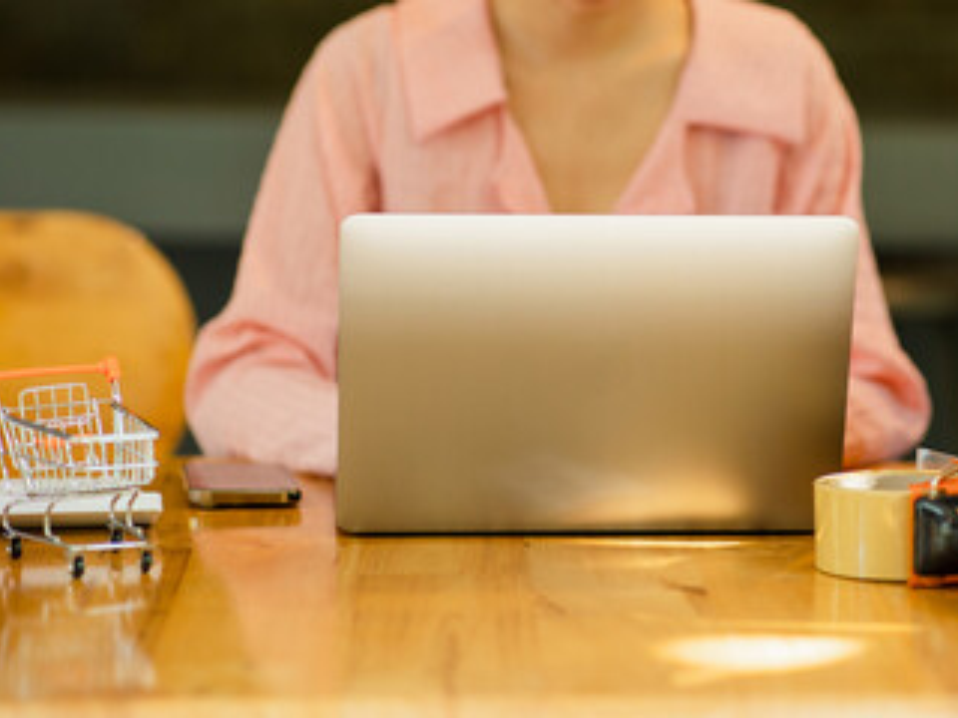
Point [420, 79] and the laptop at [588, 372] differ in depth, and the closer of them is the laptop at [588, 372].
The black smartphone is at a depth of 2.11 meters.
Measured from the camera, the tape dispenser is 1.85 meters away.
The distance between the camera and point [264, 513] comes out to 2.06 meters.
